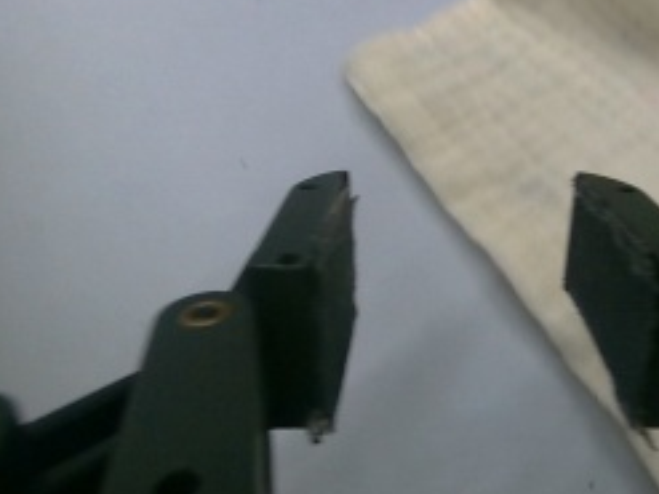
(1) Between the spot at pixel (350, 252) and the spot at pixel (196, 287), how much farther out is the latter? No need to be exact.
Solution: Approx. 7 cm
(2) For the log: distance between the spot at pixel (196, 287) and the spot at pixel (462, 78)? No need to be exact.
Solution: Approx. 10 cm
(3) How far does the spot at pixel (310, 257) lie from the point of view of this shot? No need to be exact.
Solution: Approx. 8 cm
(4) Please tell me the depth of the spot at pixel (462, 78) as seen from the camera. No need to be exact.
Solution: Approx. 18 cm
(5) The spot at pixel (406, 393) or the spot at pixel (254, 118): which one is nearer the camera?
Solution: The spot at pixel (406, 393)
(6) distance camera the spot at pixel (457, 182)
No need to be exact.
Solution: Approx. 16 cm
